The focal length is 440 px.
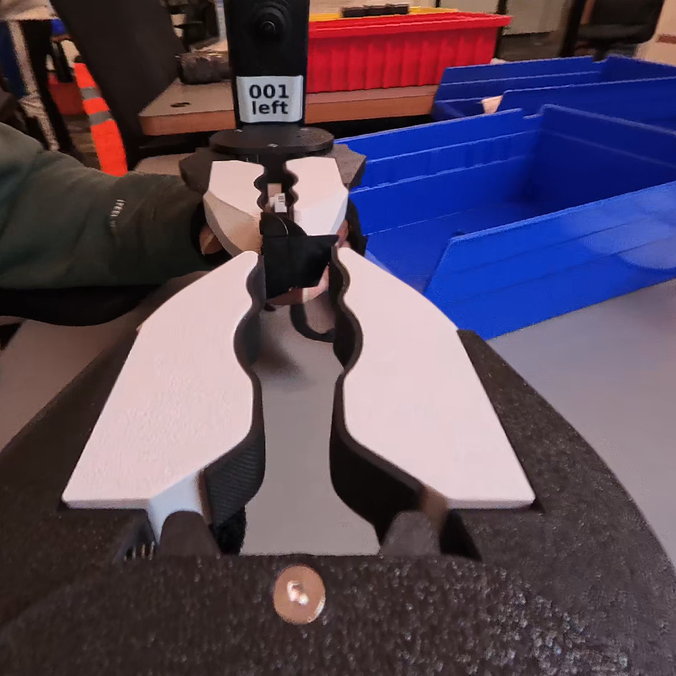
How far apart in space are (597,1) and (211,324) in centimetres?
476.7

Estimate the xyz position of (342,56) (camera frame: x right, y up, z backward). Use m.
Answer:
(0.005, 0.497, -0.719)

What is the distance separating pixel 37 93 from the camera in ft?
8.723

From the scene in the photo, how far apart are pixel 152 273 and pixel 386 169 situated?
247mm

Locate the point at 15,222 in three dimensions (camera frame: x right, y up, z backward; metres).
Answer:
(-0.260, 0.094, -0.323)

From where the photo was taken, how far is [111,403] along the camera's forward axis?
7.6 cm

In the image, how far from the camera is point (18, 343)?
0.332 m

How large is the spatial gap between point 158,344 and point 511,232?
227 mm

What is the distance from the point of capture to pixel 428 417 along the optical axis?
0.261 feet

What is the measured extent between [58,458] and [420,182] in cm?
44.5

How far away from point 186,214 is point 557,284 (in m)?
0.272

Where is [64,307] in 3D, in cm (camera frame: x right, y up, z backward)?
(-22.9, 2.8, -34.7)

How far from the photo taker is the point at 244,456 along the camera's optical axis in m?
0.072

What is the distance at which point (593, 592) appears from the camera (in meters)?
0.061

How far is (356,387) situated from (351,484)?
0.054 ft

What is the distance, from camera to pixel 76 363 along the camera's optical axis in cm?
31.7

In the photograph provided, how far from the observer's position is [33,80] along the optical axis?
2539 millimetres

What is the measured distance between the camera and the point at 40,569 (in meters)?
0.056
